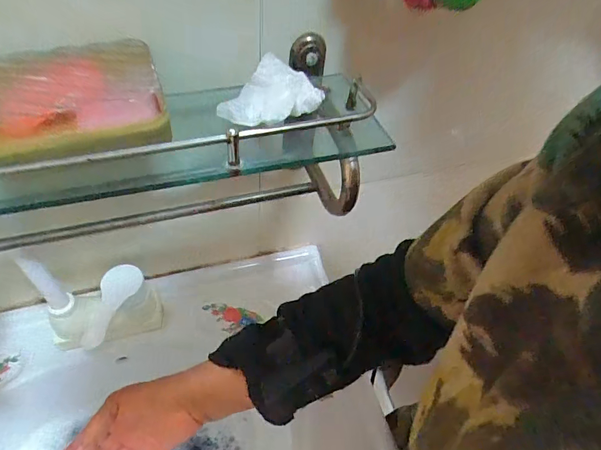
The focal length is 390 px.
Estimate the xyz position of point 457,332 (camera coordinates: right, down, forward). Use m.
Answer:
(0.082, 0.057, 0.209)

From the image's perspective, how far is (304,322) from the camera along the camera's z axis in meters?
0.356

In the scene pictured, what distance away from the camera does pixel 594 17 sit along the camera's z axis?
51.0 cm

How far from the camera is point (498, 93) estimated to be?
52.5 cm

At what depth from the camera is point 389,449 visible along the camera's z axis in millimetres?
478

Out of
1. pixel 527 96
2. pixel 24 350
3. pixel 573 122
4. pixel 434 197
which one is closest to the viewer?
pixel 573 122

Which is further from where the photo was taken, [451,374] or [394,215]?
[394,215]

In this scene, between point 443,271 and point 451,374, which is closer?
point 451,374

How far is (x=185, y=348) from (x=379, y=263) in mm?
308

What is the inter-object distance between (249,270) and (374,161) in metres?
0.242

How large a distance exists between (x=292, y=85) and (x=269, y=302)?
0.363 meters

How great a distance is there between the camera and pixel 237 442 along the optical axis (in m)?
0.526

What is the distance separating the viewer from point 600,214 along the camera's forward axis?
0.172 meters

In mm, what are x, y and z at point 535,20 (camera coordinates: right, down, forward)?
(274, -239, 471)

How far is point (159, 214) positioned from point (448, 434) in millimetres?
282

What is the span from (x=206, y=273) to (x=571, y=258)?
0.478 m

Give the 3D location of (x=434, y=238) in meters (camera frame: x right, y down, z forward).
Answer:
(0.096, 0.010, 0.285)

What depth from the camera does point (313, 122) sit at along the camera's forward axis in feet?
0.925

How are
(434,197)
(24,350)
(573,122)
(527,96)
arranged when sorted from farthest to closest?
(434,197) → (527,96) → (24,350) → (573,122)

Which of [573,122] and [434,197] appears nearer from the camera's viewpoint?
[573,122]

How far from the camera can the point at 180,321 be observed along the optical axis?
1.711ft

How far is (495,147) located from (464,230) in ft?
1.313

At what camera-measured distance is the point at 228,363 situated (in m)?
0.351
